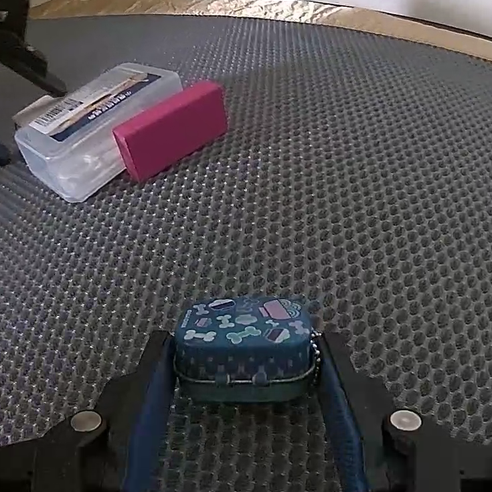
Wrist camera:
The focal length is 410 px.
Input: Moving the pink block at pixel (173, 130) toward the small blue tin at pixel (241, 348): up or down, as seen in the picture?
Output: down
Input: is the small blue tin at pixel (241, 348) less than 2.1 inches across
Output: yes
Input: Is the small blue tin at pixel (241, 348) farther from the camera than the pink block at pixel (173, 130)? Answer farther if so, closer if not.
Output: closer
